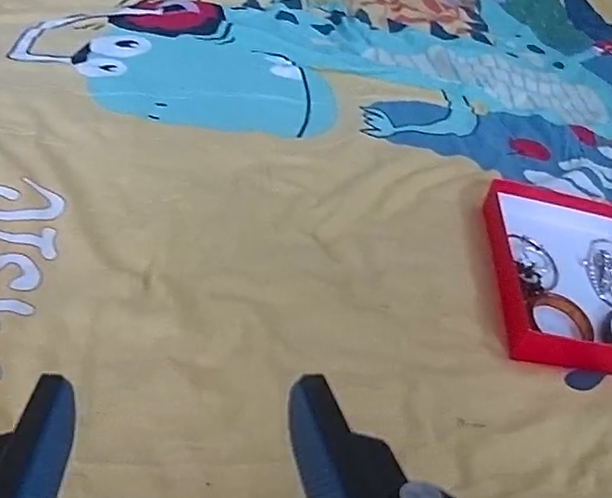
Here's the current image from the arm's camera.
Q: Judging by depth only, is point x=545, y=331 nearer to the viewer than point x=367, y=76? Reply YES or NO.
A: YES
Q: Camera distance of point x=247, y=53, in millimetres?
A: 800mm
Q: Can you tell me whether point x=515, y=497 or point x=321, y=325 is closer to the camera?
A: point x=515, y=497
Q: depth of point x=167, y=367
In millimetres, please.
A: 382mm
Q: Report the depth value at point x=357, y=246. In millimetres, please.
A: 521mm
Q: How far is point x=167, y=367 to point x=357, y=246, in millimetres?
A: 217mm
